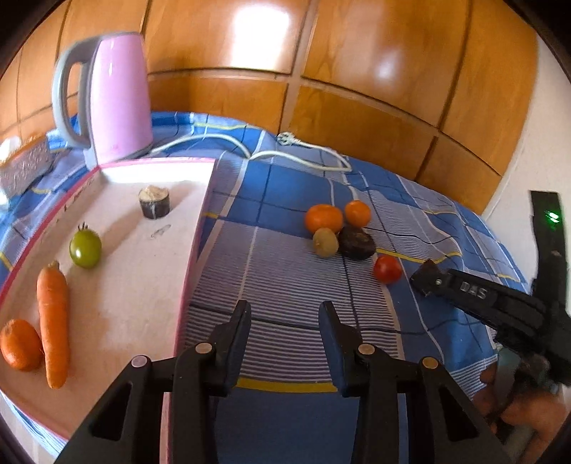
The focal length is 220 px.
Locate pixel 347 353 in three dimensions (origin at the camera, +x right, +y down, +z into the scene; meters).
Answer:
(0.024, 0.040, 0.075)

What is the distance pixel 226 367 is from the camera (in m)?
0.067

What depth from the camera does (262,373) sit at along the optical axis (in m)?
0.122

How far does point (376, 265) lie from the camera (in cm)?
20.6

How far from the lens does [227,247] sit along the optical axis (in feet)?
0.655

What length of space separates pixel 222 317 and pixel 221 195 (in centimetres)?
16.6

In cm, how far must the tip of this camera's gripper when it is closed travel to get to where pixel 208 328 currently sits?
5.5

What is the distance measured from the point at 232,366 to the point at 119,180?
0.306 meters

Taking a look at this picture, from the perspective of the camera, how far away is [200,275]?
0.548 feet

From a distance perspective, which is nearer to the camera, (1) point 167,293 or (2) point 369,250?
(1) point 167,293

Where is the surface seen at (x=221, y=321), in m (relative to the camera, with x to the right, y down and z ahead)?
(-0.043, 0.051, 0.143)

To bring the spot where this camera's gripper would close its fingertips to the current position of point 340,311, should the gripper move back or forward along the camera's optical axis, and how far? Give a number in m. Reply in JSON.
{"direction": "forward", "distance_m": 0.042}

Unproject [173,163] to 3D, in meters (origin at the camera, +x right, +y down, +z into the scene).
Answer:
(-0.142, -0.110, 0.244)

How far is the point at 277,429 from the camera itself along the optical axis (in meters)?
0.096

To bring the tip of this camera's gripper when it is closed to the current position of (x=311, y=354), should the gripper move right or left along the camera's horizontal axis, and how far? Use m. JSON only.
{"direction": "right", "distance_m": 0.020}

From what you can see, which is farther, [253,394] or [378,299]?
[378,299]

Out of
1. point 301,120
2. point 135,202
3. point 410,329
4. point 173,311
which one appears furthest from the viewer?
point 301,120

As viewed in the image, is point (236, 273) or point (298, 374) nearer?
point (298, 374)

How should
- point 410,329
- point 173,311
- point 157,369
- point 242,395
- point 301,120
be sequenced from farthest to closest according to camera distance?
1. point 301,120
2. point 410,329
3. point 173,311
4. point 242,395
5. point 157,369

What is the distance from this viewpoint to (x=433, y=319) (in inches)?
7.10

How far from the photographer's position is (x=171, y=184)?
249 millimetres

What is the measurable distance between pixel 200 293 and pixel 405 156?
1.883 feet

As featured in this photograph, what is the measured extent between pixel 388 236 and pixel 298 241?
0.142m

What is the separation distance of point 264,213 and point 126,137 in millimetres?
274

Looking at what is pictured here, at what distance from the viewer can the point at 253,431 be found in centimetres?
9.3

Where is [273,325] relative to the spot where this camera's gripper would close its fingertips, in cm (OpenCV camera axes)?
(-0.7, 2.0, 2.0)

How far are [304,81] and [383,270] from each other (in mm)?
431
